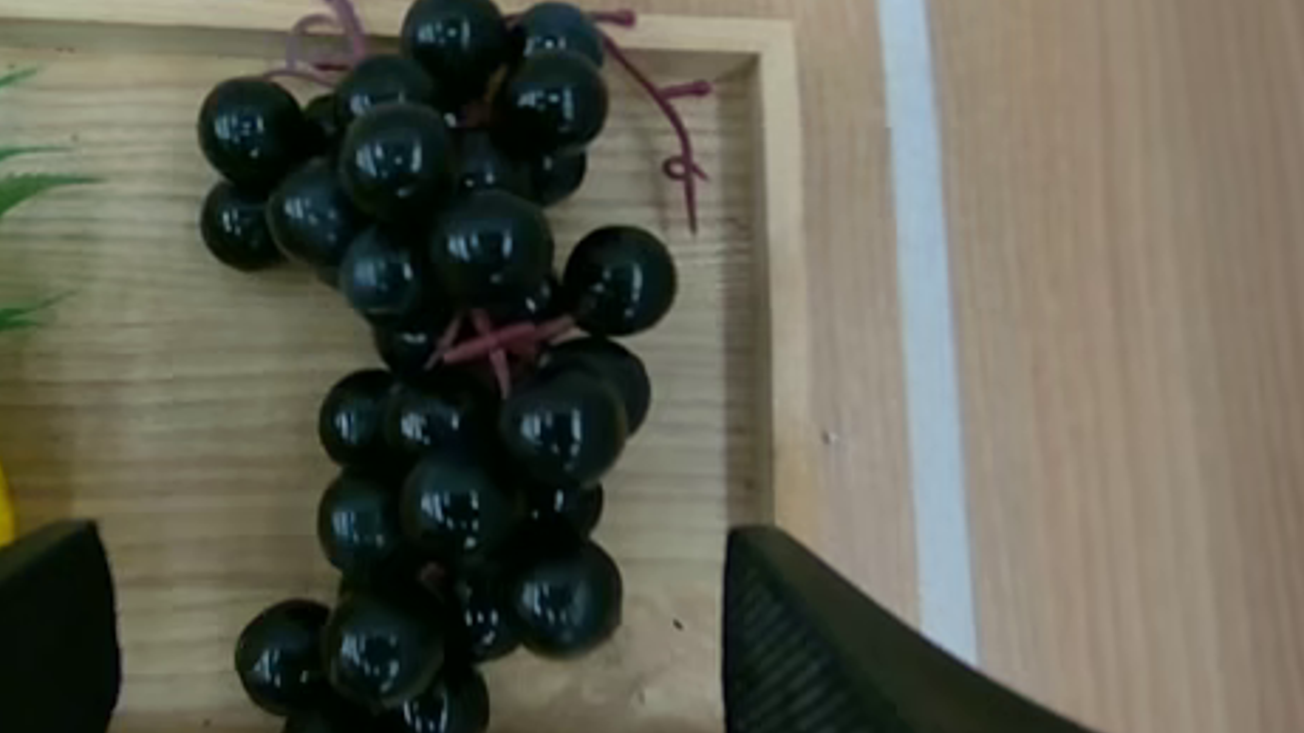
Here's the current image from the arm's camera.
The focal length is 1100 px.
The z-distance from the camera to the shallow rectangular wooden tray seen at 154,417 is 226 mm.
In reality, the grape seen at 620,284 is 21 mm wide.
